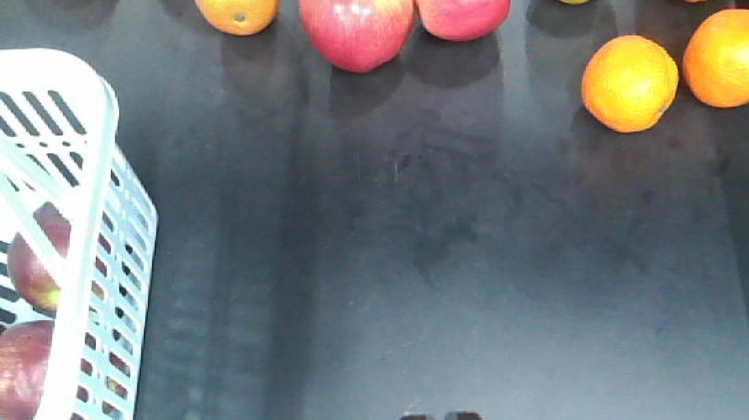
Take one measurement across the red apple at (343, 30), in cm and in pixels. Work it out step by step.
Actual size: about 8.7 cm
Edge pixels: (306, 30), (411, 30)
Size in the image = 411 - 306 = 105 px
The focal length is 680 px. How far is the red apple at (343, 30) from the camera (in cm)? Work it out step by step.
Depth = focal length * actual size / size in the image = 680 * 8.7 / 105 = 56.3 cm
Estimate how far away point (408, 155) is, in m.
0.57
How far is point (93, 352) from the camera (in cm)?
41.2
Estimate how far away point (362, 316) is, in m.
0.52
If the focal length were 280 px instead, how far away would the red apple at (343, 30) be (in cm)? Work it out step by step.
Depth = focal length * actual size / size in the image = 280 * 8.7 / 105 = 23.2 cm
